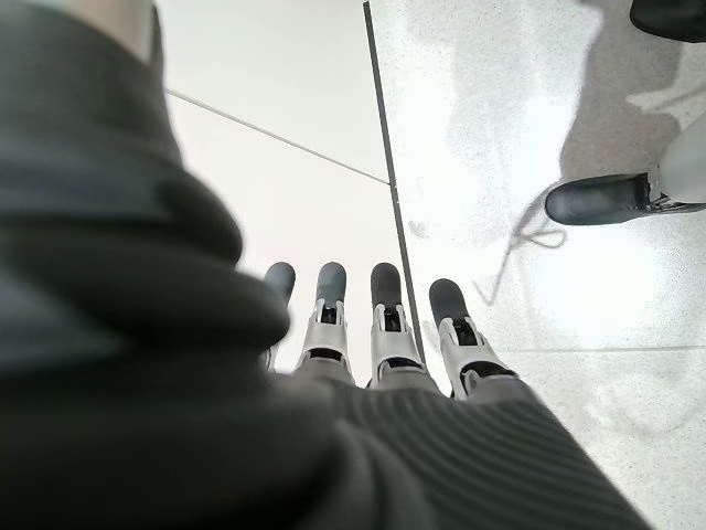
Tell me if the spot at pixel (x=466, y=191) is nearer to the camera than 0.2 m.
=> No.
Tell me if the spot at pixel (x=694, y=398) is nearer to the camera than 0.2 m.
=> No.
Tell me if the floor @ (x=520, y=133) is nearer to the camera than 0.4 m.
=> No.
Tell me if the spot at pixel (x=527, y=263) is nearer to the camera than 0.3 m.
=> No.
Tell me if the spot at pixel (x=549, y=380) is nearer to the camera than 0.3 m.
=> No.
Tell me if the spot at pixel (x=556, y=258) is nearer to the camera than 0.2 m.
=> No.
